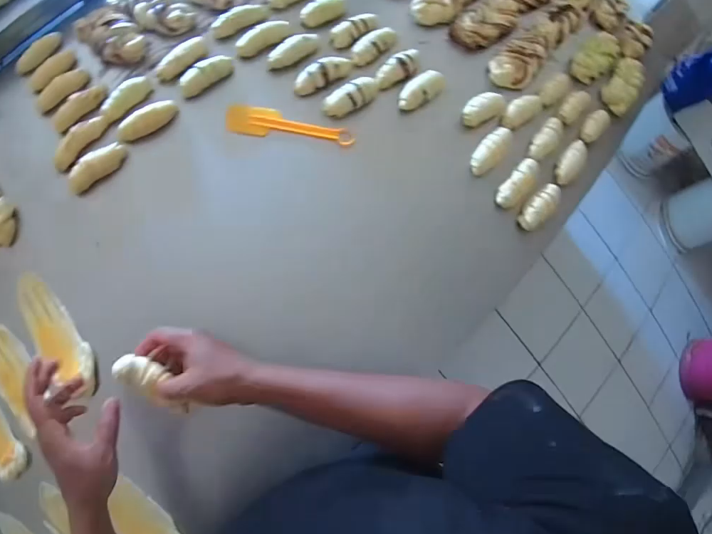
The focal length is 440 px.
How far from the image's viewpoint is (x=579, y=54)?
72.3 cm

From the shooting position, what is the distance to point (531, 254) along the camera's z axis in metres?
0.68

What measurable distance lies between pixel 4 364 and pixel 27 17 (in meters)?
0.64

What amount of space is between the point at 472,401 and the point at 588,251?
149.1 cm

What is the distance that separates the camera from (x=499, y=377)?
60.54 inches

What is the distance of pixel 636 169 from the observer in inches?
63.53

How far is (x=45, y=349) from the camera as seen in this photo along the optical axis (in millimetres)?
495

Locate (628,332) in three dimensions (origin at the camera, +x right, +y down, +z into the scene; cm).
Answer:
(116.0, 28.4, 157.9)

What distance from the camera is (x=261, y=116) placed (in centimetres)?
61.6

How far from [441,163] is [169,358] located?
0.48m

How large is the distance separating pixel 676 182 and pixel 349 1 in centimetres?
175.8

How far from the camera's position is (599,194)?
164.9 centimetres

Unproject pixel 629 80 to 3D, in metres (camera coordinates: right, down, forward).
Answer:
(0.582, -0.372, 0.720)

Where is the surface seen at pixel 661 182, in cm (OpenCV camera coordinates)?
(142.7, -36.0, 163.1)

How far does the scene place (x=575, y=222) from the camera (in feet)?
5.32

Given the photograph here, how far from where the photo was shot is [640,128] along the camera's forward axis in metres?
1.53
